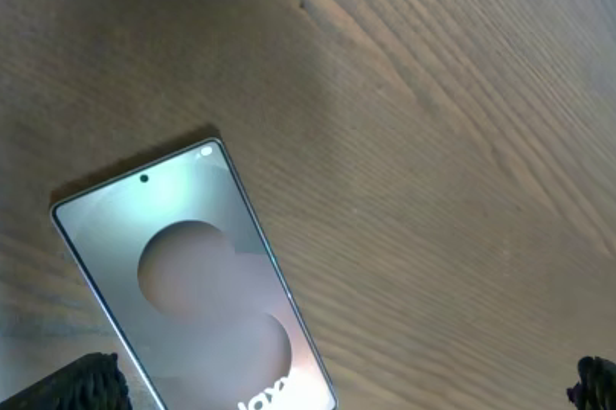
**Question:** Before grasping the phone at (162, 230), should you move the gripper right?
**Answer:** No.

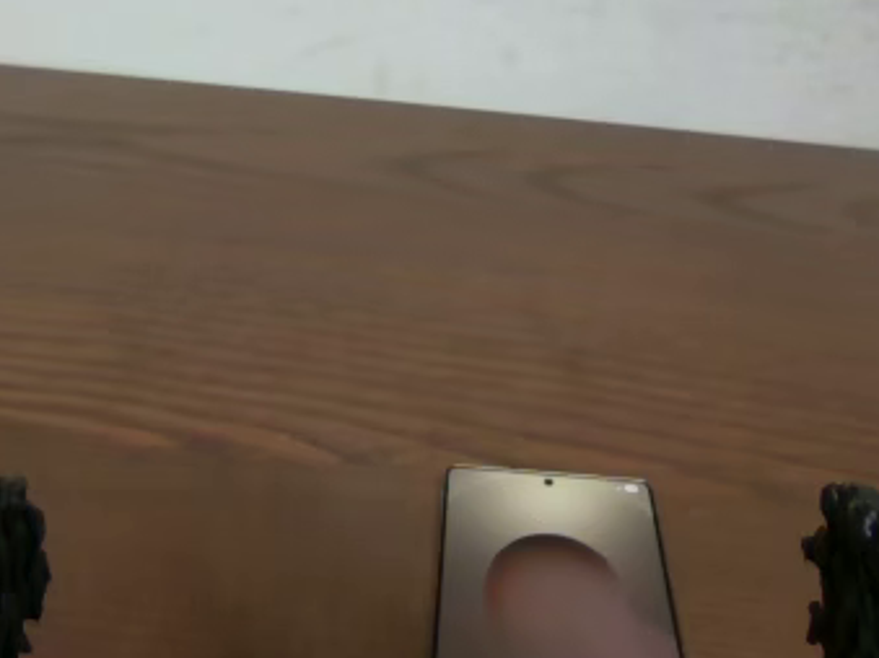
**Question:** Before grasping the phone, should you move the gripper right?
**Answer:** Yes.

